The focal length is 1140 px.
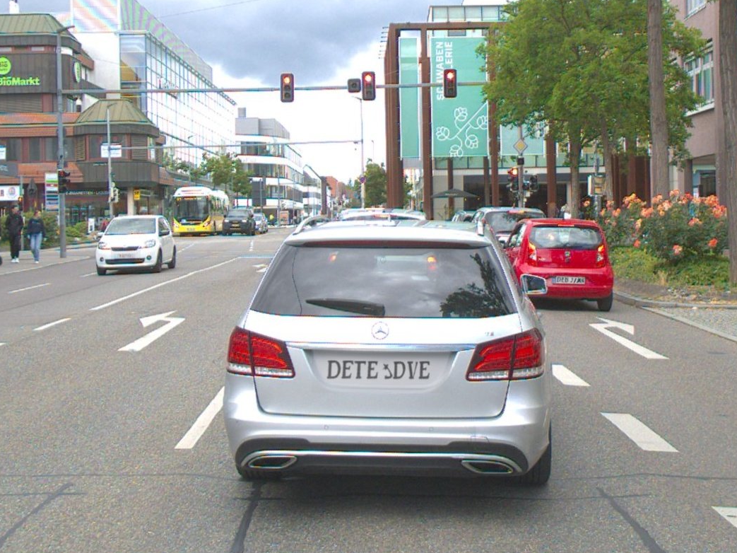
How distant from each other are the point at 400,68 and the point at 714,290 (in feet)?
181

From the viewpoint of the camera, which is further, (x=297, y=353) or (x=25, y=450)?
(x=25, y=450)

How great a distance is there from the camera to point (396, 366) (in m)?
5.76

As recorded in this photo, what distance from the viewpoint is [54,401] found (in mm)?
9266

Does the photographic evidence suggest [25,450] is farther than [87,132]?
No

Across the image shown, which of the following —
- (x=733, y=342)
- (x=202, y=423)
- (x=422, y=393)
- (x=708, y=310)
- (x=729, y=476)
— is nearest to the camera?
(x=422, y=393)

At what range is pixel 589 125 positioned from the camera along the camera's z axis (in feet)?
113

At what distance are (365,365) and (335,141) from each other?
68033mm

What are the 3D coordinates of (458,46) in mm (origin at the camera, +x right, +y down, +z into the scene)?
(5741, -14059, 72511)

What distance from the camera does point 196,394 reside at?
9.83m

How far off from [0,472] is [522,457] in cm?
318

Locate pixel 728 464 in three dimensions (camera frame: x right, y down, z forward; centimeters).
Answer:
(225, 112, 717)

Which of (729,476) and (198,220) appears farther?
(198,220)

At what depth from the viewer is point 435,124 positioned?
72.7m

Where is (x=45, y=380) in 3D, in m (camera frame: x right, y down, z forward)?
(-2.95, 0.90, 10.54)

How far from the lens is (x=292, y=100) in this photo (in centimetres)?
4257

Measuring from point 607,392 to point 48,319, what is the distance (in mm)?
9369

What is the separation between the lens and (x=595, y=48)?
105ft

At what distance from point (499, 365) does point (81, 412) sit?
14.3ft

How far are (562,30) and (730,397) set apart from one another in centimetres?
2482

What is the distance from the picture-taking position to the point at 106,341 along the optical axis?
44.7 feet

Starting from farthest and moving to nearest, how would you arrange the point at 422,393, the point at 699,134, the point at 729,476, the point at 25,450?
the point at 699,134 > the point at 25,450 > the point at 729,476 > the point at 422,393

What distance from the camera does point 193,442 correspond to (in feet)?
25.4
